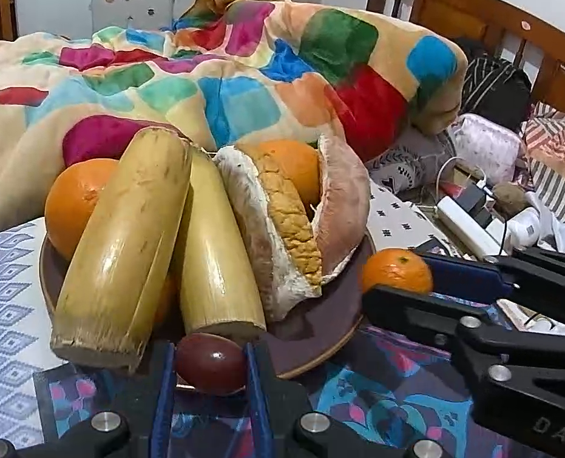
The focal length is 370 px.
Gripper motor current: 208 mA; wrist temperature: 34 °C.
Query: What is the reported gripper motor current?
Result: The reported gripper motor current is 208 mA.
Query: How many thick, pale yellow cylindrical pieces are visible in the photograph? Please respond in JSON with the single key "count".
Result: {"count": 2}
Query: I'd like the distance from the camera to the brown plate at pixel column 315, row 346. Give it in centimeters.
Result: 16.5
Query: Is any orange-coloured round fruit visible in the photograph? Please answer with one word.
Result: Yes
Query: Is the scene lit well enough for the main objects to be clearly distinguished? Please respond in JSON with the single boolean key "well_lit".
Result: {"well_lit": true}
